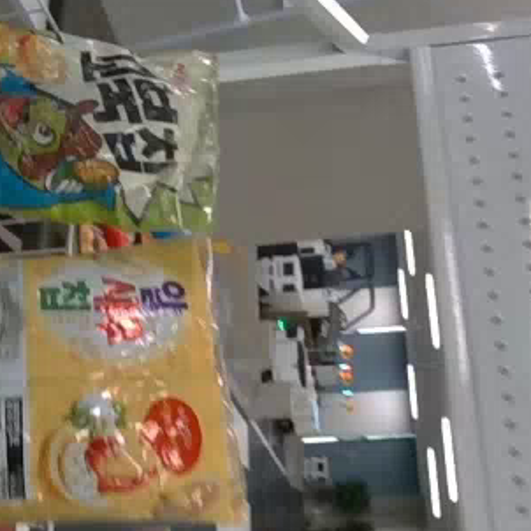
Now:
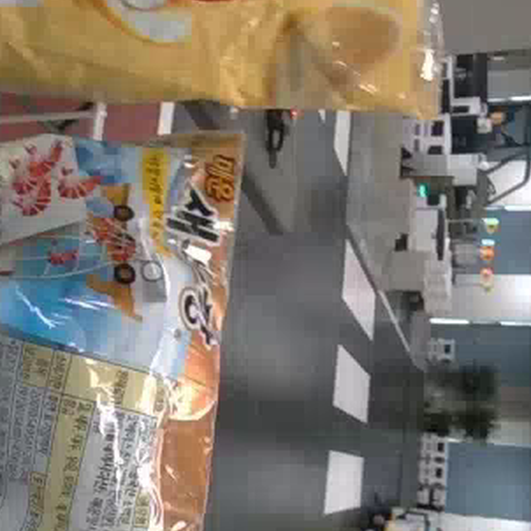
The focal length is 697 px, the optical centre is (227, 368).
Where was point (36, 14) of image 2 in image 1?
[31, 508]
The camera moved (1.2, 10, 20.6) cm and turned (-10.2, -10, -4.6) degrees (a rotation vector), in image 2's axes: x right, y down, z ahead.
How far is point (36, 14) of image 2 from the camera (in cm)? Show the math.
Match in image 1: (31, 508)
Lens distortion: small
Without the rotation = (31, 508) rotated by (10.2, 10, 4.6) degrees = (155, 369)
Parallax in y = 369 - 14 = 355 px
Pixels from centre = 369 - 368 = 1 px
Depth = (focal length * move down - pixels from centre * move ahead) / parallax = (697 * 10 - 1 * 20.6) / 355 = (6970 - 20.6) / 355 = 6949.4 / 355 = 19.6 cm
